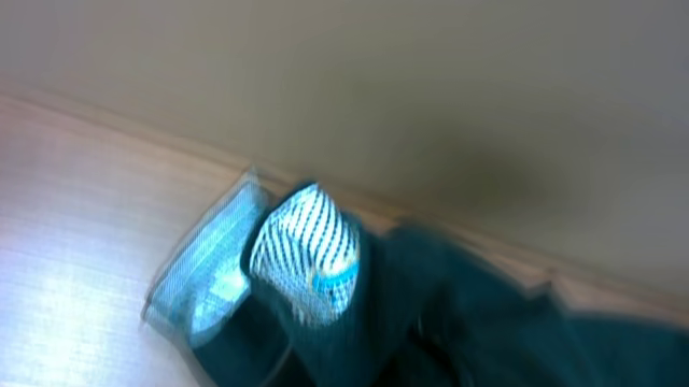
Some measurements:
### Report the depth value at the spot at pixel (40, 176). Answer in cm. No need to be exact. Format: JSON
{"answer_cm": 37}

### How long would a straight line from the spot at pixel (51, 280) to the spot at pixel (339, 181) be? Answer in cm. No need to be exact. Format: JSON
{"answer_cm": 29}

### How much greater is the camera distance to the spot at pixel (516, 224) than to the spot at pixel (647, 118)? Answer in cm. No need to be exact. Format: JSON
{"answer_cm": 15}

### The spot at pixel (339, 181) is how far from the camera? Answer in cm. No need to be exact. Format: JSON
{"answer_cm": 38}

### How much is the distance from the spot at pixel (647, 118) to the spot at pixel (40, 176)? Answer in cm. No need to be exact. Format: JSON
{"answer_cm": 54}

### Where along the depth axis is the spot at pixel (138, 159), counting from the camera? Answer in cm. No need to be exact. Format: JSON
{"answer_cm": 40}

